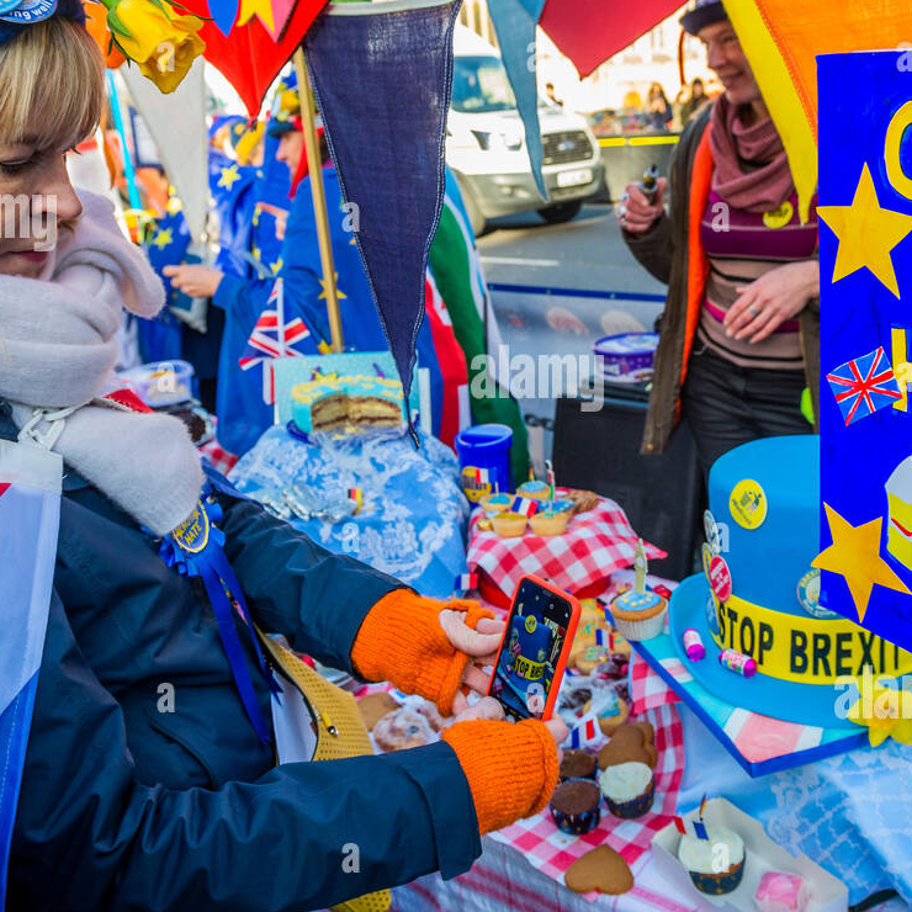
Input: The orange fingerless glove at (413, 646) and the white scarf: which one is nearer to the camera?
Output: The white scarf.
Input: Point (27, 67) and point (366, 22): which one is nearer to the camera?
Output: Point (27, 67).
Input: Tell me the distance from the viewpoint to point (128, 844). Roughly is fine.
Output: Around 88 centimeters.
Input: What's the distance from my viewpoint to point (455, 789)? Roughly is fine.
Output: Around 98 centimeters.
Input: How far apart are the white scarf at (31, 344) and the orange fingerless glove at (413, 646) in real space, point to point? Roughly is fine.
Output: Around 49 centimeters.
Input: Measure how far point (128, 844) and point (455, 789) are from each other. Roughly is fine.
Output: Around 25 centimeters.
